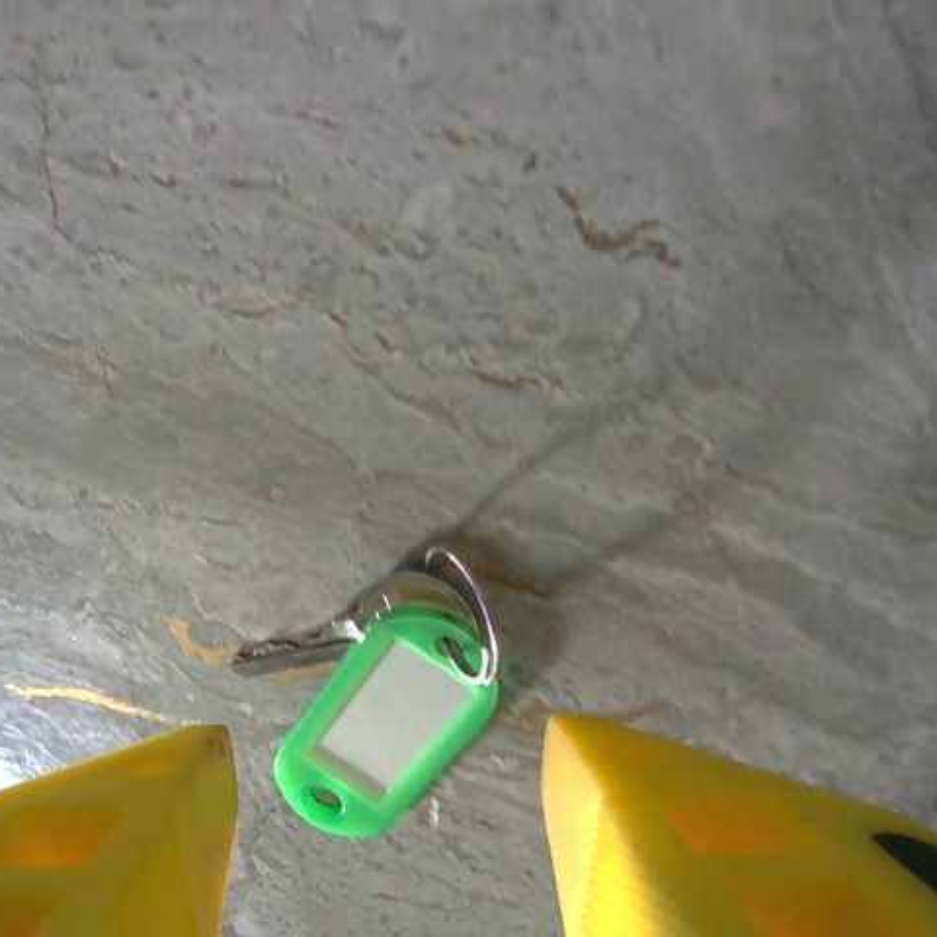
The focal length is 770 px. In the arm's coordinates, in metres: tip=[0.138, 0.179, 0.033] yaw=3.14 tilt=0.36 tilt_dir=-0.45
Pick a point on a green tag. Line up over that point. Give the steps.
Green tag: at (399, 711)
Spot straight below the gripper: (431, 674)
Error right in the image ≈ -0.006 m
Error up in the image ≈ -0.008 m
Image right, in the arm's axes = (cos(yaw), sin(yaw)) = (cos(3.14), sin(3.14)) = (-1.000, 0.002)
Image up, in the arm's axes = (-sin(yaw), cos(yaw)) = (-0.002, -1.000)
Move = error right × image right + error up × image up = -0.006 × (-1.000, 0.002) + (-0.008) × (-0.002, -1.000) = (0.006, 0.008) m
New position = tip + move = (0.138, 0.179) + (0.006, 0.008) = (0.144, 0.187) m
Length of the move = √(0.006² + 0.008²) = 0.010 m
Lined up before the move (within 0.02 m)? 0.010 < 0.02, so yes
